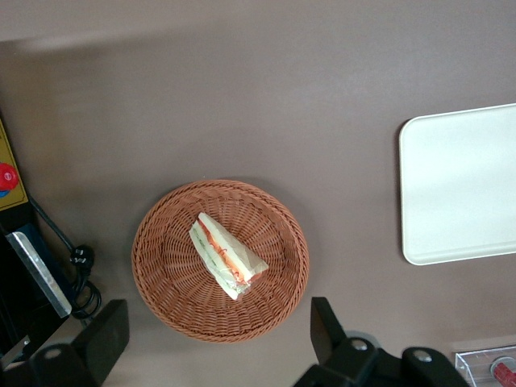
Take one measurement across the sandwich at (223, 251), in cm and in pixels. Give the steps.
True span: about 6.4 cm
Opposite edges: (208, 268), (236, 239)
Span in the image = sqrt((236 - 208)^2 + (268 - 239)^2) = 40 px
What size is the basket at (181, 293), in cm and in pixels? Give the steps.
True span: about 29.1 cm
Opposite edges: (132, 261), (308, 261)
Span in the image = 308 - 132 = 176 px
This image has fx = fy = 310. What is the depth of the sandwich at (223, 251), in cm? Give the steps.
Distance = focal length * true span / span in the image = 310 * 6.4 / 40 = 49.6 cm
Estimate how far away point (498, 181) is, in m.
0.540
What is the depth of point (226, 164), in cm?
53.5
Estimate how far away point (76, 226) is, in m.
0.560
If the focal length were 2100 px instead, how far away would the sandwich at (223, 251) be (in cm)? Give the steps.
Distance = focal length * true span / span in the image = 2100 * 6.4 / 40 = 336.0 cm
